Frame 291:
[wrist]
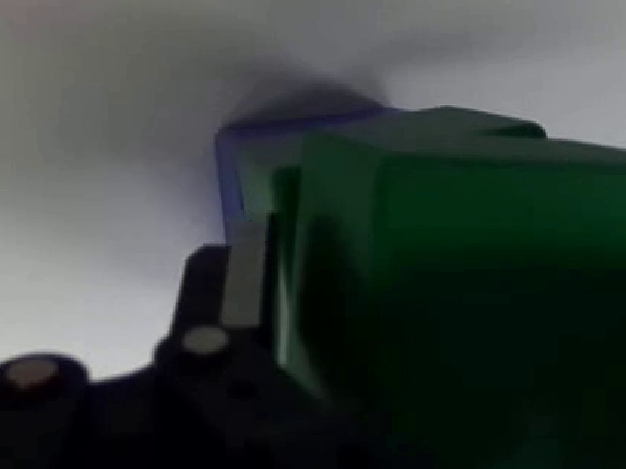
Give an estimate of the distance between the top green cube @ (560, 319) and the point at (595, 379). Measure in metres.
0.010
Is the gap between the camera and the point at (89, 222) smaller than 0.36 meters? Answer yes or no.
Yes
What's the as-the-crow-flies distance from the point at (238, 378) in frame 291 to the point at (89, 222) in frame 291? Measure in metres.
0.159
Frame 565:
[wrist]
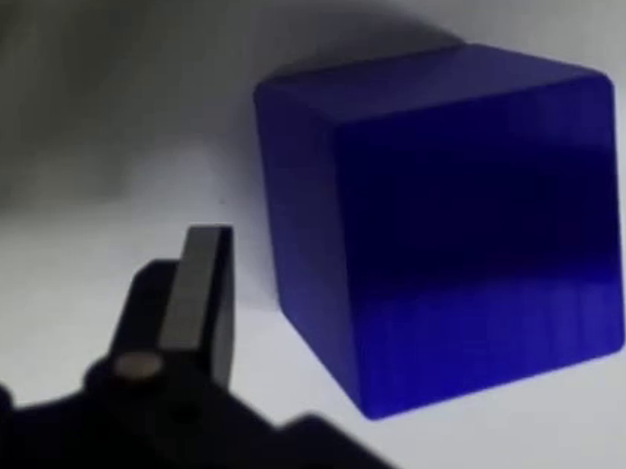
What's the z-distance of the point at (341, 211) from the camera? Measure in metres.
0.154
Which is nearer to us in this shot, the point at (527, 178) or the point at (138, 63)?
point at (527, 178)
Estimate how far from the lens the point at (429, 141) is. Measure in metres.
0.155
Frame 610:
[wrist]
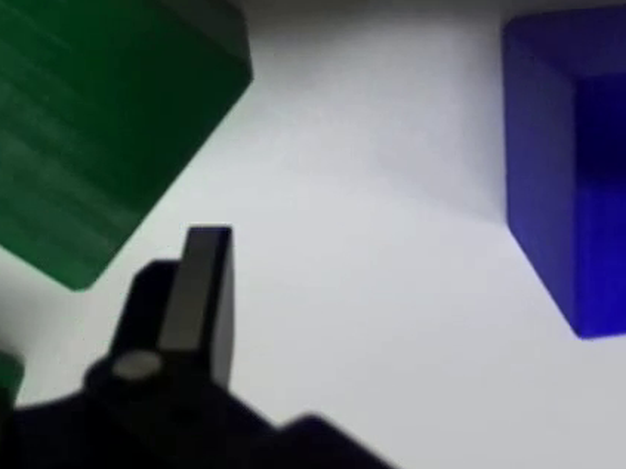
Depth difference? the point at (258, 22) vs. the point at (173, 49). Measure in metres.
0.048
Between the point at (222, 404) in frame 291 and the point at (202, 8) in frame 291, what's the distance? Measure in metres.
0.170
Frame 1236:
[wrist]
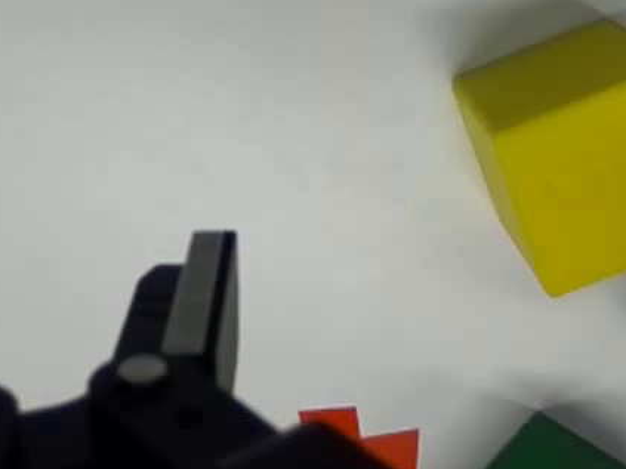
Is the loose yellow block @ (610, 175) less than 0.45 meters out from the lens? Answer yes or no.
Yes
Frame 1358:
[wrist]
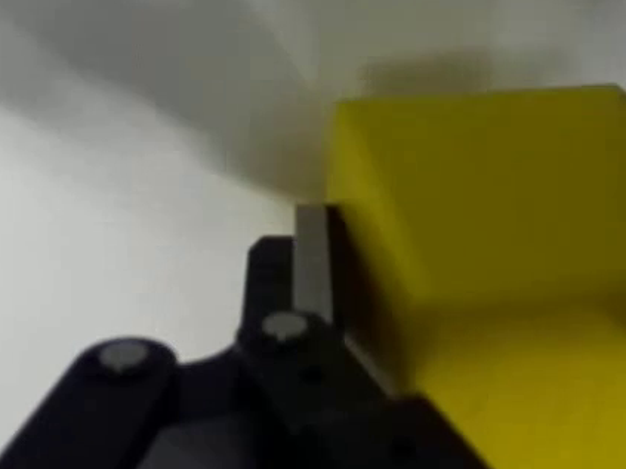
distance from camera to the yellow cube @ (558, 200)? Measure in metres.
0.148
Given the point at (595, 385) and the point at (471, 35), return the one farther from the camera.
point at (471, 35)
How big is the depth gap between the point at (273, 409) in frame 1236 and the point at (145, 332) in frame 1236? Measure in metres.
0.200
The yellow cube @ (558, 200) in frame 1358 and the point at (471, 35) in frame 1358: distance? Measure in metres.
0.042
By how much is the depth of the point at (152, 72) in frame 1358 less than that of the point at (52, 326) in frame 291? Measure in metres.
0.109
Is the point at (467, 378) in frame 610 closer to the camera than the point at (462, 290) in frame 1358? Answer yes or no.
No
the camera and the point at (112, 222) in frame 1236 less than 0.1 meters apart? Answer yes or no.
No
